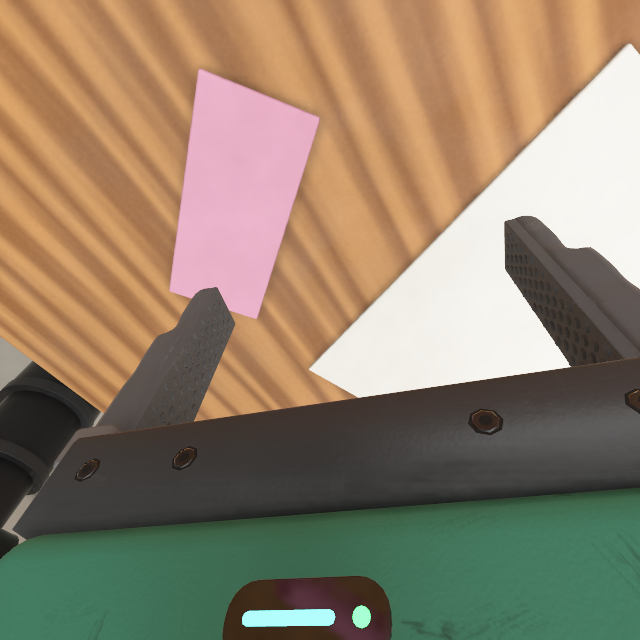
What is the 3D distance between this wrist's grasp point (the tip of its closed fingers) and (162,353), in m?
0.075

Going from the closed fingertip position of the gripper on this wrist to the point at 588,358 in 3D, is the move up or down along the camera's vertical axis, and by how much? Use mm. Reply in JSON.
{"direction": "down", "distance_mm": 25}

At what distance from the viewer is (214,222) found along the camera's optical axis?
8.61 inches

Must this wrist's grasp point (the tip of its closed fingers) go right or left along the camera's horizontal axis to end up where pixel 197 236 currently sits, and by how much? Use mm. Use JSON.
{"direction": "left", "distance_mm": 86}

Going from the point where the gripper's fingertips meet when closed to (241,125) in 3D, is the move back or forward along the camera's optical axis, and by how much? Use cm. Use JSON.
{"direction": "forward", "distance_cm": 3.7}

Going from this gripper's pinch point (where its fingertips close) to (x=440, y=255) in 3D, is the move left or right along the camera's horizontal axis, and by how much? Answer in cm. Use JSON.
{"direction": "right", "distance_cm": 5.6}

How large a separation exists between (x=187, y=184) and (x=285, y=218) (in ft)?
0.182

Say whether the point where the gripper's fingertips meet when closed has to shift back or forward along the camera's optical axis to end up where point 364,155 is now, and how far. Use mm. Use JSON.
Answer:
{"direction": "forward", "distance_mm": 44}

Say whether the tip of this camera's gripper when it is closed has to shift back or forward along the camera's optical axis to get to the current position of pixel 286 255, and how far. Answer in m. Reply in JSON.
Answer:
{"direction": "forward", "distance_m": 0.080}

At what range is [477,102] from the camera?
0.178 metres

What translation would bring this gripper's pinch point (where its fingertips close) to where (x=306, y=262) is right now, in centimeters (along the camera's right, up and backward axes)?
(-2.2, 1.8, -8.2)

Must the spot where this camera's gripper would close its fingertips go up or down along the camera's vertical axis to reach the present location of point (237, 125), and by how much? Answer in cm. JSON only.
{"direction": "up", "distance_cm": 7.9}

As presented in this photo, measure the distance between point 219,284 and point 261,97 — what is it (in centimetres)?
11.0

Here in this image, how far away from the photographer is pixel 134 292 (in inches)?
10.06

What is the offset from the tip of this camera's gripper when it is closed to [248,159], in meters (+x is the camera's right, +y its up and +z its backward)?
(-0.050, 0.066, -0.046)

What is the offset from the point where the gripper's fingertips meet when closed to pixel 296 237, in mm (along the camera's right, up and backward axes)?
(-27, 32, -73)

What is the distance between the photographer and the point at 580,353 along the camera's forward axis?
9.1 centimetres

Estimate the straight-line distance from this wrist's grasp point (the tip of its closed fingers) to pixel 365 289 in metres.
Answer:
0.091

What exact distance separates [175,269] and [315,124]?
0.397 feet

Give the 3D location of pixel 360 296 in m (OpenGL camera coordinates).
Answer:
(0.026, 0.015, -0.245)
